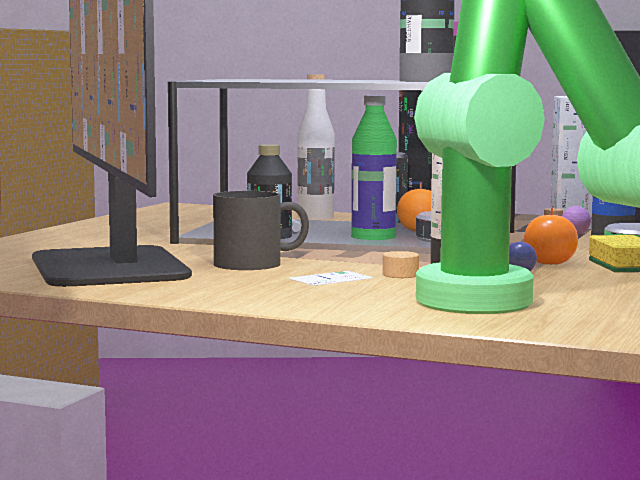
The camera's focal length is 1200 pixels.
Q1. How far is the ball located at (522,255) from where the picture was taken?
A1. The camera sees the ball located at (522,255) at a depth of 1.42 metres.

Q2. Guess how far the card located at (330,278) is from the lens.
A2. The picture puts the card located at (330,278) at a depth of 1.41 metres.

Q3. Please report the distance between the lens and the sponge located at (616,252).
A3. Looking through the camera, the sponge located at (616,252) is about 1.46 metres away.

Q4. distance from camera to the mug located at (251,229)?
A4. The depth of the mug located at (251,229) is 1.46 metres.

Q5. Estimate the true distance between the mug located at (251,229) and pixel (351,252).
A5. Pixel (351,252) lies at a distance from the mug located at (251,229) of about 0.19 metres.

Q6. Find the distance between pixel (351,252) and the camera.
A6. As far as I can tell, pixel (351,252) is 1.61 metres from the camera.

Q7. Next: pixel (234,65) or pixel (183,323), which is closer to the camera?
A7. Looking at pixel (234,65) and pixel (183,323), the camera sits closer to pixel (183,323).

